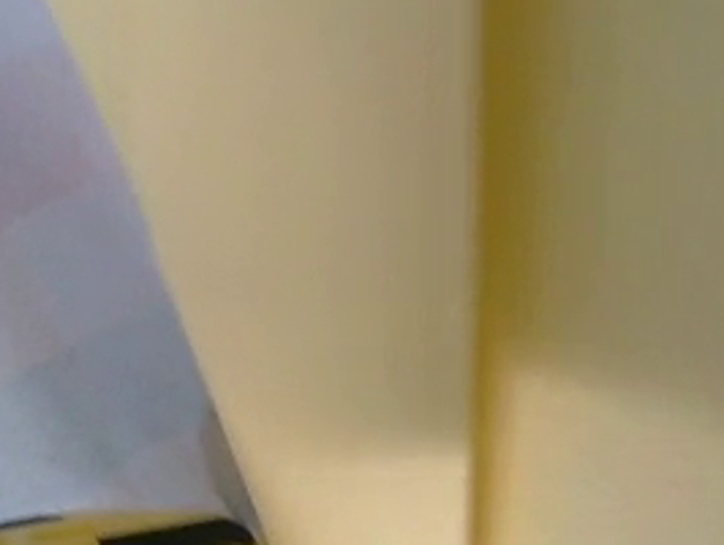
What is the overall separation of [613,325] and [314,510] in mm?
65

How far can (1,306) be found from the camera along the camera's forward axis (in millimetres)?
204

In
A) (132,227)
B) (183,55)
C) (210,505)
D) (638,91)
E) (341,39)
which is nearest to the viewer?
(638,91)

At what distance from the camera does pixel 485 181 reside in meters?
0.089

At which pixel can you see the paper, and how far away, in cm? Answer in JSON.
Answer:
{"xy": [483, 374], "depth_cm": 9.9}

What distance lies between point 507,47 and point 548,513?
0.045m

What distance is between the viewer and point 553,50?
0.077m

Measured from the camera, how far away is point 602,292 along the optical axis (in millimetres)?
83

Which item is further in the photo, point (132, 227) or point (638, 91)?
point (132, 227)

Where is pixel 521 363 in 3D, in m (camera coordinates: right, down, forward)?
(0.014, 0.008, 0.095)

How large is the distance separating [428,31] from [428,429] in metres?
0.043

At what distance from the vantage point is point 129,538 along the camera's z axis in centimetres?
16.2

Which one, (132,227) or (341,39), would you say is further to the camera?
(132,227)

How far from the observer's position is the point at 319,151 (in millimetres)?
105

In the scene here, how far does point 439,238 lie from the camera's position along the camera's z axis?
9.6cm

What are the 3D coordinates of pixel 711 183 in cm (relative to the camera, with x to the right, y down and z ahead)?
(2.3, -0.6, 7.1)

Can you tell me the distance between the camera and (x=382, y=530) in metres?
0.126

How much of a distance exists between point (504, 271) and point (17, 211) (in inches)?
4.21
